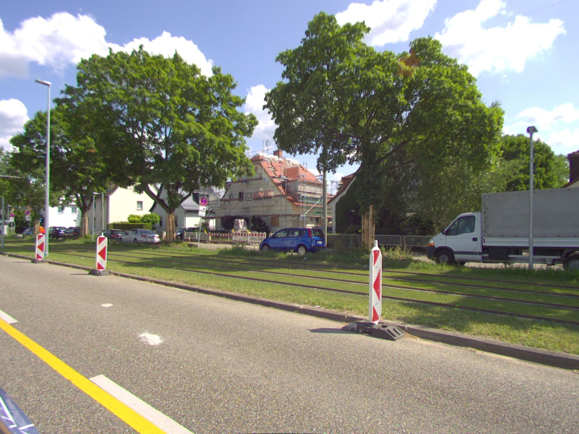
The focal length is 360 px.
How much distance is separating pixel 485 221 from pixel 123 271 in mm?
12864

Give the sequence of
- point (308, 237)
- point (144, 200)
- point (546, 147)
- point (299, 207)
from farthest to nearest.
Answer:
point (144, 200) > point (546, 147) > point (299, 207) > point (308, 237)

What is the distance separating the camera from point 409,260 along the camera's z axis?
583 inches

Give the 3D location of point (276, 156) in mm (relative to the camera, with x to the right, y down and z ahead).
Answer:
(-1659, -7417, 45052)

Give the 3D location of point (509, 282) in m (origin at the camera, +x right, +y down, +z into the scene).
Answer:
(6.17, 1.78, 10.24)

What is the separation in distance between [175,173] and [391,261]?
1593 centimetres

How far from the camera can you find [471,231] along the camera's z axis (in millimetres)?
13813

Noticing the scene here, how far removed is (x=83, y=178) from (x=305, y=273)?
3158 centimetres

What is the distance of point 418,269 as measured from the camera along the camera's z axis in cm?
1292

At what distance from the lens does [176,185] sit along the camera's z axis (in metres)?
28.7

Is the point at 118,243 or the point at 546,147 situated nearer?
the point at 118,243

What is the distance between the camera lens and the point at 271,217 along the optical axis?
3788cm

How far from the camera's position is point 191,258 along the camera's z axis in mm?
18902

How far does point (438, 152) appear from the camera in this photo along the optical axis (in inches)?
550

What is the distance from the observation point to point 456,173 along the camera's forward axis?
20.4 m

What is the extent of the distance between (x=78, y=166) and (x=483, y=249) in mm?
39660

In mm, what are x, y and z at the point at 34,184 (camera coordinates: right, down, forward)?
(-32525, -4062, 45547)

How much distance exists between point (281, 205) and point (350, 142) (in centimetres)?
2009

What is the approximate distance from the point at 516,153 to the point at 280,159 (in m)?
25.9

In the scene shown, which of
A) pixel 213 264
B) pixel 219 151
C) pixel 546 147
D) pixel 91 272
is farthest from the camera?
pixel 546 147

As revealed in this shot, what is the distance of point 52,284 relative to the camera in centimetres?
920

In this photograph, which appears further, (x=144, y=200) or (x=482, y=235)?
(x=144, y=200)

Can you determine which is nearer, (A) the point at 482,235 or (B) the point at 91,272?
(B) the point at 91,272
